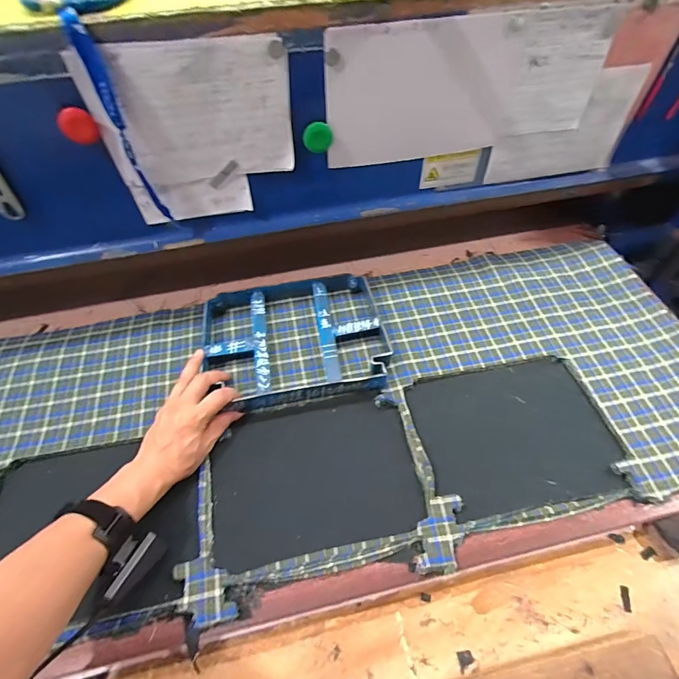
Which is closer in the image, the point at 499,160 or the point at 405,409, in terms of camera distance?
the point at 405,409

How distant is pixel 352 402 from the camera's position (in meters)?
0.549

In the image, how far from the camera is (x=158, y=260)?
28.42 inches

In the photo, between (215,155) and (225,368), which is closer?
(215,155)

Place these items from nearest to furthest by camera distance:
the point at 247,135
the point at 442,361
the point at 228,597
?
the point at 228,597
the point at 247,135
the point at 442,361

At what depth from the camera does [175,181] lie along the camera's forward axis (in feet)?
1.754

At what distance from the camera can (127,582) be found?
0.398 meters

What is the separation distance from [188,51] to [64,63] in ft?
0.424

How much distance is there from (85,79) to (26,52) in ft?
0.173

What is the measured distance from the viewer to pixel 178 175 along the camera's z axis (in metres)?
0.529

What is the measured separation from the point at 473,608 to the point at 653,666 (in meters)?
0.167

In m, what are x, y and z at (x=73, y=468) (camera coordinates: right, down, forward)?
(-0.344, 0.166, 0.507)

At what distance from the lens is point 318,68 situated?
1.530 feet

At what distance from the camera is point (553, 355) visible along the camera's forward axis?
1.880 feet

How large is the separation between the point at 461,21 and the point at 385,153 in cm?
17.2

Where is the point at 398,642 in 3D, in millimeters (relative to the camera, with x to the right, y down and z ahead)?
(63, 325, 420)

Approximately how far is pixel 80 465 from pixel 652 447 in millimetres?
731

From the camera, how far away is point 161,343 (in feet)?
1.993

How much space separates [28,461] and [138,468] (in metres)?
0.177

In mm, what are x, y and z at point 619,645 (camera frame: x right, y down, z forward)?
(277, 302, 388)

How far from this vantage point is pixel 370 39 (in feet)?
1.501

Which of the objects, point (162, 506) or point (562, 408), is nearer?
point (162, 506)

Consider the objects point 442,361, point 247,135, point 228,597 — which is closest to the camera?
point 228,597
